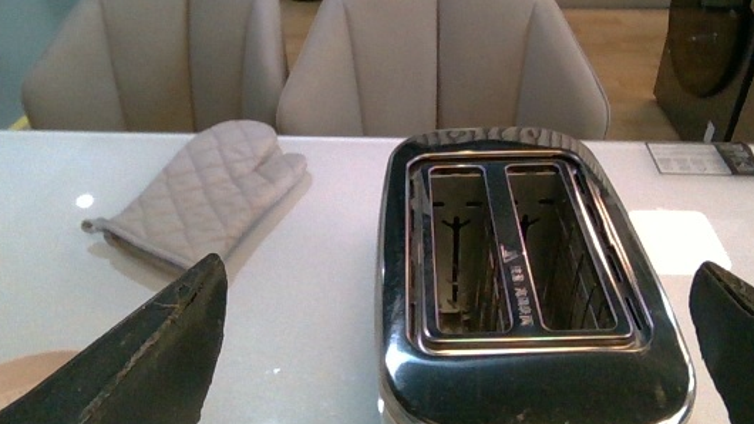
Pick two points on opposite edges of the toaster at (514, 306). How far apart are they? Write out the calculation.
Actual size ≈ 15.3 cm
Edge pixels: (376, 306), (670, 306)
Size in the image = 670 - 376 = 294 px
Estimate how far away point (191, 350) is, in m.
0.085
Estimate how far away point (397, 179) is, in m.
0.389
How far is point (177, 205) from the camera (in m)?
0.617
